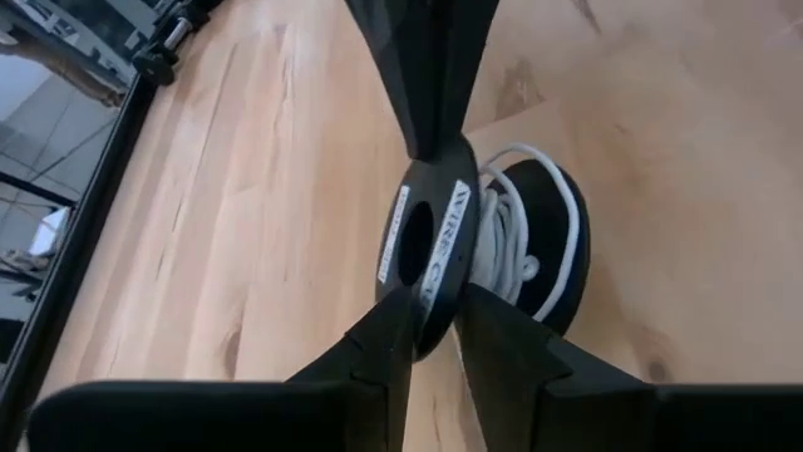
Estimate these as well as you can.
The side of the gripper that the black two-disc spool at column 545, row 205 is on is the right.
The fingertips would draw level with the black two-disc spool at column 545, row 205 after a forward move of eighteen millimetres.
